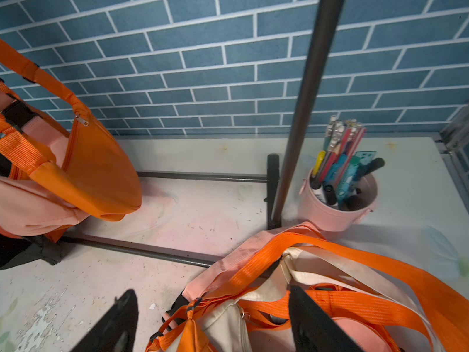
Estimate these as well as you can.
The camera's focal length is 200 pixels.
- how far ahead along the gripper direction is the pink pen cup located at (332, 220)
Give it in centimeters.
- Approx. 19.1 cm.
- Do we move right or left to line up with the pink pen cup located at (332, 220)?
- My answer: right.
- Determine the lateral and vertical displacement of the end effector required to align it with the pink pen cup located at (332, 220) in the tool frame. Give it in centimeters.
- Move 19.4 cm to the right and 10.0 cm down.
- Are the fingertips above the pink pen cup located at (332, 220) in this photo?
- No.
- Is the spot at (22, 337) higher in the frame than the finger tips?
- No.
